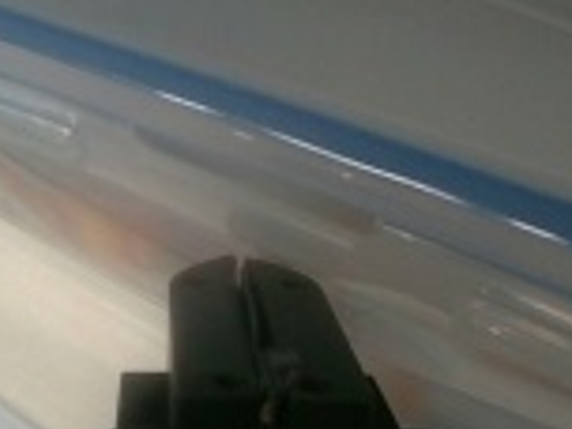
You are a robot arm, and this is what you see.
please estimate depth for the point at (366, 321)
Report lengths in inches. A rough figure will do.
around 4 in

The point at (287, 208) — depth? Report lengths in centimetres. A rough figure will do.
around 9 cm

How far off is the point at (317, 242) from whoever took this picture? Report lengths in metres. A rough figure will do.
around 0.09 m

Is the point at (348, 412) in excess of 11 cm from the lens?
no

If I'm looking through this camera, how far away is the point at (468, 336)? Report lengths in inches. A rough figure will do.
around 3 in

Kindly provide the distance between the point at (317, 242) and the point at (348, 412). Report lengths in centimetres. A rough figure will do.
around 2 cm

